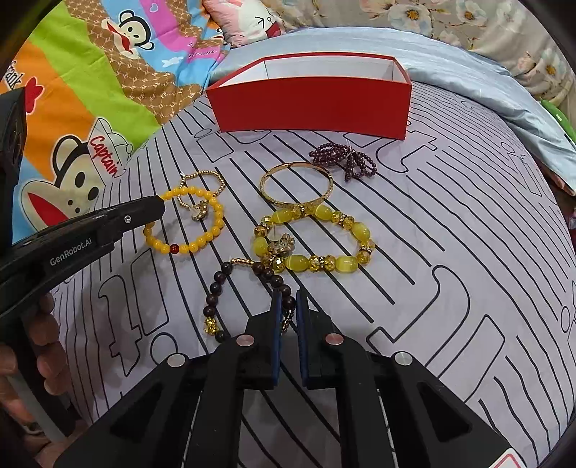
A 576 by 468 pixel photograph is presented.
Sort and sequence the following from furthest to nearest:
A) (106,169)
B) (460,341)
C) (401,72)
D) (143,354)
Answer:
1. (106,169)
2. (401,72)
3. (143,354)
4. (460,341)

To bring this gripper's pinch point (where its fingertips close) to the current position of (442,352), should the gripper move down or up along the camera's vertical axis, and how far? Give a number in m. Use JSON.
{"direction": "down", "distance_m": 0.027}

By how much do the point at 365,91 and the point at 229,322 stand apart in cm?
22.1

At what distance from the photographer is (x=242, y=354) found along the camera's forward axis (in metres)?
0.068

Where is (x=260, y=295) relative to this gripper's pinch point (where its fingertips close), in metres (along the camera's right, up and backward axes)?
(-0.019, 0.004, -0.006)

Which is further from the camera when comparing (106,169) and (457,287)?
(106,169)

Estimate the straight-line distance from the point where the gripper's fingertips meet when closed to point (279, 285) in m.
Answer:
0.013

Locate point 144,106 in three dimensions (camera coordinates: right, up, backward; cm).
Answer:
(-32.3, 30.3, -34.8)

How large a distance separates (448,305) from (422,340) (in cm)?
2.9

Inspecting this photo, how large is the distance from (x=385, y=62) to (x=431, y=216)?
284 mm

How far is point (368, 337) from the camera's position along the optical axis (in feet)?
0.361

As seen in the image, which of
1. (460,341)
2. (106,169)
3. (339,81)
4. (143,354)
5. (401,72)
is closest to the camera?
(460,341)

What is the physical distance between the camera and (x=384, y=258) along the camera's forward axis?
135 millimetres

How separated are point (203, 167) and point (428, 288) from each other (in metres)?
0.236

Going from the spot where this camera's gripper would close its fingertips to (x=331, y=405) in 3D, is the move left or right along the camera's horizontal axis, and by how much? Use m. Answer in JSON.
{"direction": "right", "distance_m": 0.021}

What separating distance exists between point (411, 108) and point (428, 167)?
0.143m

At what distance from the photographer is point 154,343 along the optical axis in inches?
4.88

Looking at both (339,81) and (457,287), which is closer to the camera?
(457,287)

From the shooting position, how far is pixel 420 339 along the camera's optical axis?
103 millimetres

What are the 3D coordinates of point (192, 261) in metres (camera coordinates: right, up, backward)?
(-0.073, -0.015, -0.157)

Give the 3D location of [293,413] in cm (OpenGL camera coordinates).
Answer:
(0.2, -9.1, -9.3)

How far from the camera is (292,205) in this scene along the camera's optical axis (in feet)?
0.550

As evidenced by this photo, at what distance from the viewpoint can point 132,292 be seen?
0.151 m

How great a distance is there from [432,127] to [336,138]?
13.4cm

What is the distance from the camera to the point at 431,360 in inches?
3.71

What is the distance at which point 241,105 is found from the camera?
216mm
